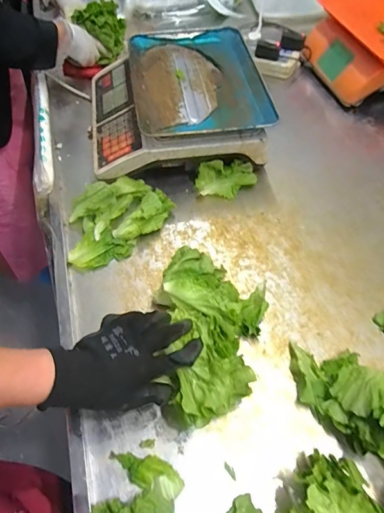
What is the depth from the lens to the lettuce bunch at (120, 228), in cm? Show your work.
Opposite edges: (70, 214), (170, 214)
True span across the view: about 17.1 cm
Span in the image = 170 - 70 = 100 px
Focal length: about 360 px
Depth = focal length * true span / span in the image = 360 * 17.1 / 100 = 61.6 cm
